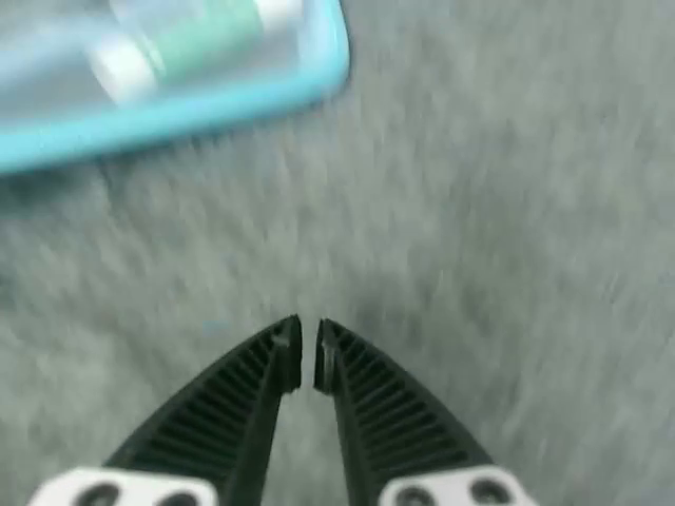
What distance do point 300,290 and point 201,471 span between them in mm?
111

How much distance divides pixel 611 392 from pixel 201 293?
0.614 ft

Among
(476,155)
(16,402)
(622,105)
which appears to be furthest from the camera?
(622,105)

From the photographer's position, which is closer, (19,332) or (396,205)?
(19,332)

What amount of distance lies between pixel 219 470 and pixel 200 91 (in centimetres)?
15.2

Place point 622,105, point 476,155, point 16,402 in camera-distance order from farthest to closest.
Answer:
point 622,105 → point 476,155 → point 16,402

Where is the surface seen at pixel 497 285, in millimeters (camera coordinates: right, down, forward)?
(67, 14, 212)

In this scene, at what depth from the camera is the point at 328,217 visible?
0.196 metres

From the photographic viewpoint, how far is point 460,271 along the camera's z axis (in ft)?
0.682

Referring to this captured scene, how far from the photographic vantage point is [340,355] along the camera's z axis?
11.5 cm

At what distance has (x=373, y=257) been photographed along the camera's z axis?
0.651 ft

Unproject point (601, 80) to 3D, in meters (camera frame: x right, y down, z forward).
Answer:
(0.129, -0.088, 0.243)

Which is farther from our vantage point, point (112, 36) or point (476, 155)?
point (476, 155)

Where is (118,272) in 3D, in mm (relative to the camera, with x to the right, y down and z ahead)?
(-82, 7, 171)

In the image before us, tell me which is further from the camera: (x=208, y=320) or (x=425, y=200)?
(x=425, y=200)

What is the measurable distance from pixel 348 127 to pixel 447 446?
14.9cm

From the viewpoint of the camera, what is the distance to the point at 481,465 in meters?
0.082

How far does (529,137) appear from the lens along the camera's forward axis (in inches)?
8.95

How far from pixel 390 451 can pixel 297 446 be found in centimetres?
10.4

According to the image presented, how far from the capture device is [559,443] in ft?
0.686

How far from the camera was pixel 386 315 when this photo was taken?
0.644 ft

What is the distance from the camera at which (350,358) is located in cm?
11.8

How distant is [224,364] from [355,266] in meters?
0.096
